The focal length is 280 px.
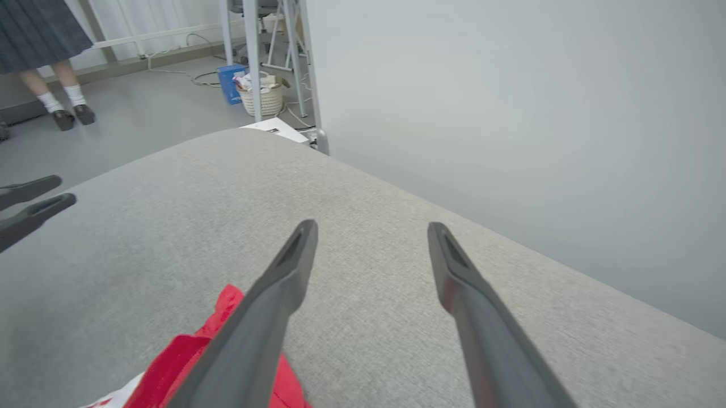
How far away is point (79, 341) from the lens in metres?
0.245

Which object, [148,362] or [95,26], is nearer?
[148,362]

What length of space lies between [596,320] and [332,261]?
26.1 centimetres

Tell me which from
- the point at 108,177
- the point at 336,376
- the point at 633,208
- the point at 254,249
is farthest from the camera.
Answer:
the point at 108,177

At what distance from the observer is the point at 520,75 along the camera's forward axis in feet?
1.314

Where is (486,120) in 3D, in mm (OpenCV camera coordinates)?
(211, -139, 470)

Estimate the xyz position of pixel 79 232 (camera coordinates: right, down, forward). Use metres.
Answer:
(-0.375, 0.040, 0.357)

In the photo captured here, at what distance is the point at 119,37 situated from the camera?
216.4 cm

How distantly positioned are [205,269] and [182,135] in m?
1.506

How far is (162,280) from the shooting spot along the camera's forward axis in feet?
0.950

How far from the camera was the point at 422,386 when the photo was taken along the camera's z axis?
208 millimetres

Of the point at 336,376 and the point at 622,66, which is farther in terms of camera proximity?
the point at 622,66

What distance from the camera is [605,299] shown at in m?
0.276

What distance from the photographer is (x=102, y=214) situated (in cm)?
38.3

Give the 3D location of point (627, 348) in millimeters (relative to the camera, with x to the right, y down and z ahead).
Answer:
(233, 128, 233)

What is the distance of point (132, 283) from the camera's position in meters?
0.290

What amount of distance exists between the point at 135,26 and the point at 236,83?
1506 millimetres

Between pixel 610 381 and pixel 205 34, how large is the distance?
3304 millimetres

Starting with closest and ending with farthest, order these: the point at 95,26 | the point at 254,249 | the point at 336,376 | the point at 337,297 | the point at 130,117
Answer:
the point at 336,376
the point at 337,297
the point at 254,249
the point at 130,117
the point at 95,26

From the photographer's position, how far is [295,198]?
390 mm

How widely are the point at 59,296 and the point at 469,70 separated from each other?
0.614 meters

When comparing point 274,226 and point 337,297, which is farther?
point 274,226

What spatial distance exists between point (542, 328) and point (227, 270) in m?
0.309
